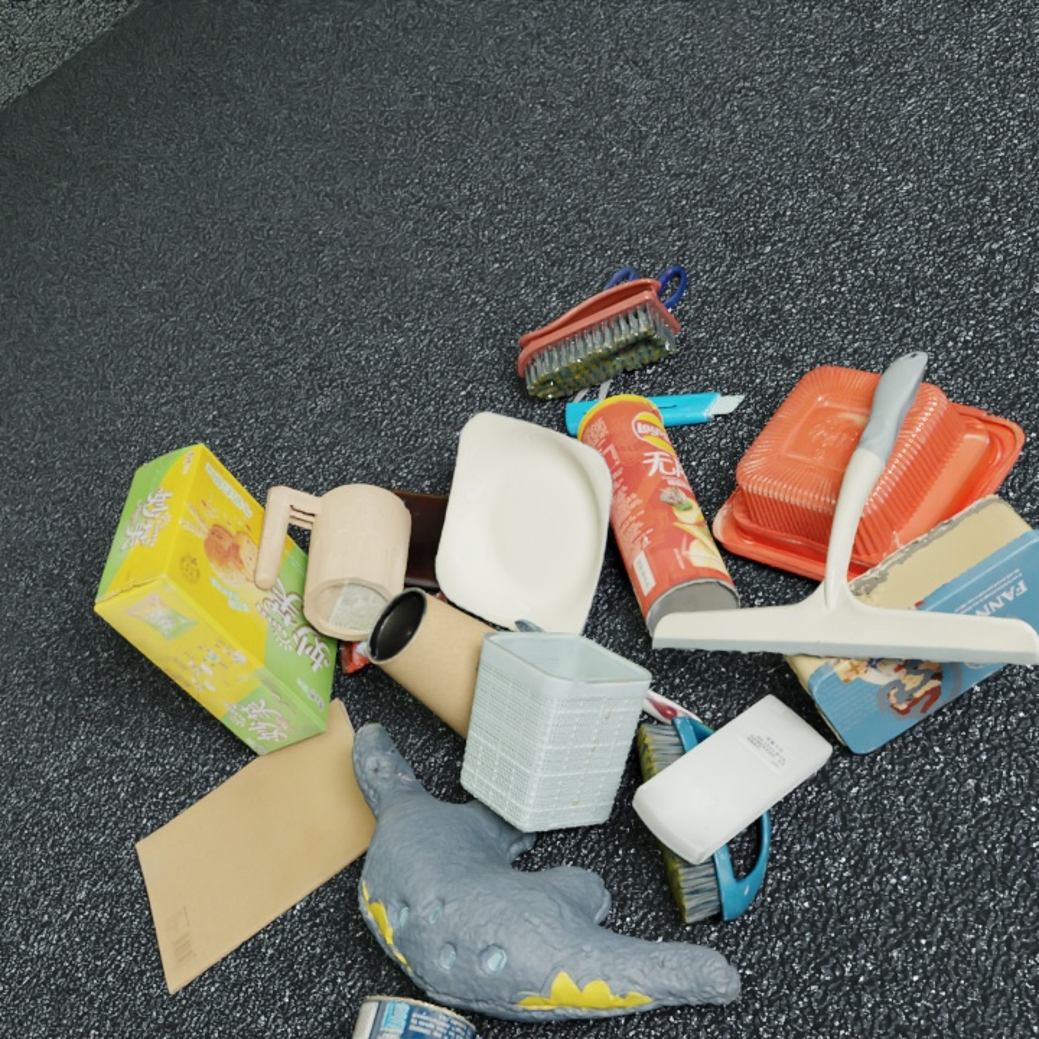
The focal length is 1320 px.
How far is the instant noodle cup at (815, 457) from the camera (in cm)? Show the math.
Opposite edges: (789, 392), (998, 489)
Actual size across the view ≈ 16.2 cm
Size in pixels = √((998 − 789)² + (489 − 392)²) = 230 px
Distance = focal length × actual size / size in pixels = 1320 × 16.2 / 230 = 93.0 cm
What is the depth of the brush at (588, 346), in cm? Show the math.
Opposite edges: (516, 368), (670, 308)
Actual size across the view ≈ 14.4 cm
Size in pixels = √((670 − 516)² + (368 − 308)²) = 165 px
Distance = focal length × actual size / size in pixels = 1320 × 14.4 / 165 = 115.2 cm
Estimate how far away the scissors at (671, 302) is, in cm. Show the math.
Opposite edges: (676, 264), (570, 401)
Actual size across the view ≈ 15.7 cm
Size in pixels = √((676 − 570)² + (401 − 264)²) = 173 px
Distance = focal length × actual size / size in pixels = 1320 × 15.7 / 173 = 119.8 cm
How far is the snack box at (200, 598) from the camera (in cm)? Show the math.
Opposite edges: (124, 502), (329, 705)
Actual size across the view ≈ 23.2 cm
Size in pixels = √((329 − 124)² + (705 − 502)²) = 289 px
Distance = focal length × actual size / size in pixels = 1320 × 23.2 / 289 = 106.0 cm
